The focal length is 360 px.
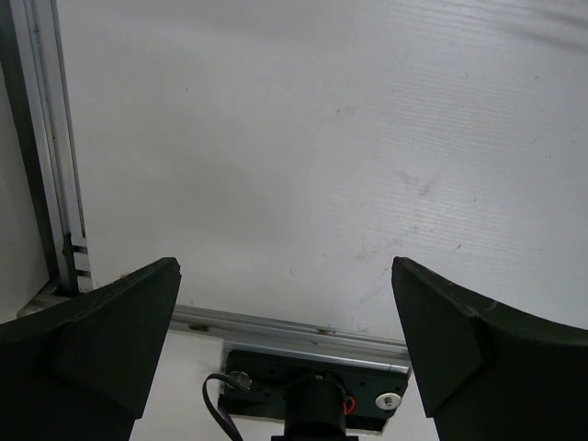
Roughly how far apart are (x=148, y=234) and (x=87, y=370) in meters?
0.250

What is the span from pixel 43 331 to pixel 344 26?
9.45 inches

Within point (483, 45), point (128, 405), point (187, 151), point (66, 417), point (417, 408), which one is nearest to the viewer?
point (66, 417)

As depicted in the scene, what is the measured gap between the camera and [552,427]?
6.2cm

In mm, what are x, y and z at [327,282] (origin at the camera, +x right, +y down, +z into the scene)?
(29, 53, 337)

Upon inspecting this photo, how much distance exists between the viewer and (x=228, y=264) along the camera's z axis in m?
0.332

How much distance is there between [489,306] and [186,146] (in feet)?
0.816

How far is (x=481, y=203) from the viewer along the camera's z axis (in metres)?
0.292

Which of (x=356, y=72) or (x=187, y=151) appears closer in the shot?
(x=356, y=72)

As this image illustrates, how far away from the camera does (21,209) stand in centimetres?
35.2

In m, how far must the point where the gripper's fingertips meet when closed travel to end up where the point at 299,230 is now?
0.164

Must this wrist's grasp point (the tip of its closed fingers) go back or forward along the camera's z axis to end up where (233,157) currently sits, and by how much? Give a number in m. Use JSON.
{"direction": "forward", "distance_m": 0.135}

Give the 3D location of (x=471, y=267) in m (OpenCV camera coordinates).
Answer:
(0.157, 0.038, 0.321)

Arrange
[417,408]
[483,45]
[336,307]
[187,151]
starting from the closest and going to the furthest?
[483,45]
[187,151]
[336,307]
[417,408]

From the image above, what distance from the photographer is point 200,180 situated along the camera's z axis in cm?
29.4

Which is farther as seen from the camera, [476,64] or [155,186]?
[155,186]

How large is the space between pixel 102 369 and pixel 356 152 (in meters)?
0.229

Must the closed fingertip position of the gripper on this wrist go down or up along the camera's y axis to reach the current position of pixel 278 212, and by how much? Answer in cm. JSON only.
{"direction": "up", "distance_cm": 2.7}

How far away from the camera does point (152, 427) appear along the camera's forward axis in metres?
0.449

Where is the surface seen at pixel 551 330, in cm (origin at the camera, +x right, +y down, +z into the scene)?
(5.2, 2.1, 7.2)

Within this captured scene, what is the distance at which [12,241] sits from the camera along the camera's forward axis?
0.351m

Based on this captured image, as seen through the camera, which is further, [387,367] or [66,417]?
[387,367]

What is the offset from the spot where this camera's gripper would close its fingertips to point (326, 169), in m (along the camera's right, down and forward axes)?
(0.030, -0.061, 0.136)

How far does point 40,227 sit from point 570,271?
0.515 meters

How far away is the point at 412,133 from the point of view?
10.59 inches

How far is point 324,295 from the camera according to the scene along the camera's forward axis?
345 mm

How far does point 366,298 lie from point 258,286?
10.3 cm
